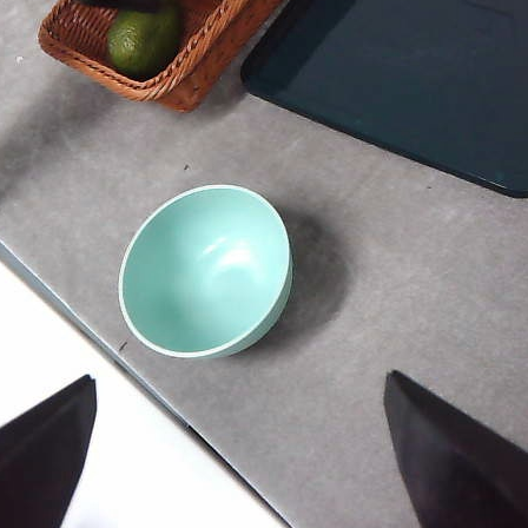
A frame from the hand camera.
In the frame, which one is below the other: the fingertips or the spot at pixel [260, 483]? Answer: The spot at pixel [260, 483].
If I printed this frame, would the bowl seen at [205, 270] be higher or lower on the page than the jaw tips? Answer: Higher.
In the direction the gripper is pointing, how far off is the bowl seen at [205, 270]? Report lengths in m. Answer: Roughly 0.265 m.
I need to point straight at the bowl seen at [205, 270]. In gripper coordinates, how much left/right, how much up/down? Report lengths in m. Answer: Left by 0.026 m; down by 0.077 m.
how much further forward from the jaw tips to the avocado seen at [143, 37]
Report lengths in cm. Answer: Roughly 41.1 cm.
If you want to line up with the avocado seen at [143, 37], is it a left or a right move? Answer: Left.
